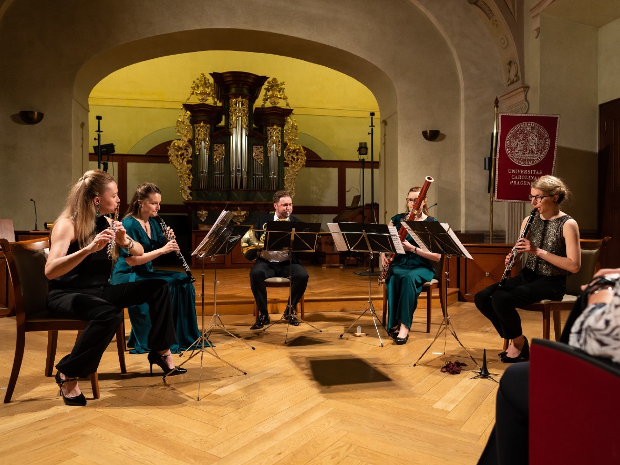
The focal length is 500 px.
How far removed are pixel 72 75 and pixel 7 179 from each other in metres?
1.39

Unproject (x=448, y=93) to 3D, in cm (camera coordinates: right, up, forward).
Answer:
(179, 179, 646)

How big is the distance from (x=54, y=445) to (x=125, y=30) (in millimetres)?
5074

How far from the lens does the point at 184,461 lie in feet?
6.45

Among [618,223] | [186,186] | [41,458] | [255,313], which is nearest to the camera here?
[41,458]

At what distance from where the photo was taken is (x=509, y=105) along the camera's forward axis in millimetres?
6252

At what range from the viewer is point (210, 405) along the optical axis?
8.46 feet

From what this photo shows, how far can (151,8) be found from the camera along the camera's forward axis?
5.88m

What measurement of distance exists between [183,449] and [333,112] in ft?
31.7

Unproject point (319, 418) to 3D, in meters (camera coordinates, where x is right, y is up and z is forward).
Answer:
(0.05, -0.89, 2.41)

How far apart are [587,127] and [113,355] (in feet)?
18.2

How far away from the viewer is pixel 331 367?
3262 mm

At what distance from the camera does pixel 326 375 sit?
3084 millimetres

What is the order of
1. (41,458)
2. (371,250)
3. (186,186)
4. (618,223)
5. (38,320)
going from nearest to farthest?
1. (41,458)
2. (38,320)
3. (371,250)
4. (618,223)
5. (186,186)

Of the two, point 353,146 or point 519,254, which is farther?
point 353,146

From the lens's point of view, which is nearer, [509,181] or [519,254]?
[519,254]

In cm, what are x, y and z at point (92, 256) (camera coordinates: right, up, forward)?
(-123, -14, 284)

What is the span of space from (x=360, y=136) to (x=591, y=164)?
5949 millimetres

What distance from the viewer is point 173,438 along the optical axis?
2.18m

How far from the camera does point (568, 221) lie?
10.3ft

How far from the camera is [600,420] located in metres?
1.02

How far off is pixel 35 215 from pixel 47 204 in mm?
239
